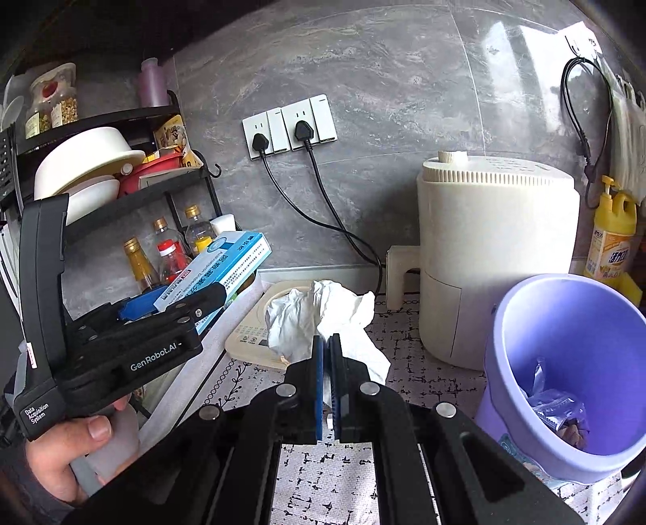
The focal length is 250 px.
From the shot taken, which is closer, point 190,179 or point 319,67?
point 319,67

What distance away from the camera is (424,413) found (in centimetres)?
6.7

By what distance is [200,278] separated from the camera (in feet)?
0.605

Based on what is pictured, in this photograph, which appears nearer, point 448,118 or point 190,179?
point 448,118

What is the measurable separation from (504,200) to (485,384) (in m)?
0.237

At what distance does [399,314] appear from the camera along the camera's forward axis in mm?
427

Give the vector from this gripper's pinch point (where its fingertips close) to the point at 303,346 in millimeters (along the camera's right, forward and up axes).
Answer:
(-13, 14, -4)

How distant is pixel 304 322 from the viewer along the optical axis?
150 millimetres

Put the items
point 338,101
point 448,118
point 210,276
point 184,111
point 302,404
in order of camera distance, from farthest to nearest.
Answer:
point 184,111, point 338,101, point 448,118, point 210,276, point 302,404

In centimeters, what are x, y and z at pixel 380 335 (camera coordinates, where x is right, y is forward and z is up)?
(9.5, 39.5, -9.6)

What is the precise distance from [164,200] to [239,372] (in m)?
0.475

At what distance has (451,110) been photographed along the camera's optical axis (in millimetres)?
305

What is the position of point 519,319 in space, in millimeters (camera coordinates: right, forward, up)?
(180, 173, -39)

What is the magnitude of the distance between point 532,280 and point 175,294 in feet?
1.045

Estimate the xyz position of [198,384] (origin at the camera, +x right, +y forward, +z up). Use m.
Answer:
(-0.217, 0.365, -0.188)

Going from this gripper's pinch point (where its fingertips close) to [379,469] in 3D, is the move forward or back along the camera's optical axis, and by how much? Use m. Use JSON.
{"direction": "back", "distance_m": 0.083}

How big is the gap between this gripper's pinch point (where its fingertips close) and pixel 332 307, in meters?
0.024

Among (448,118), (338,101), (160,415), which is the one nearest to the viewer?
(160,415)

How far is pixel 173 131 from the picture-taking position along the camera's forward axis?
0.409m

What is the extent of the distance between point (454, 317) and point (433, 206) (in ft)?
0.422

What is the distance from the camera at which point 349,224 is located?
1.552 feet

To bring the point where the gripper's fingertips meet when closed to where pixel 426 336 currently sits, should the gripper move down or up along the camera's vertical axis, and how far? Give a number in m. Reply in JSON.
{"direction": "down", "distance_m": 0.046}

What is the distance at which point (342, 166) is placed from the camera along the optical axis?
416 millimetres

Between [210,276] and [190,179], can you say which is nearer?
[210,276]

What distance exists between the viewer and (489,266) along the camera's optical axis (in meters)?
0.204

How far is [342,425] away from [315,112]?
1.461 feet

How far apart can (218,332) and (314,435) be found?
43.5cm
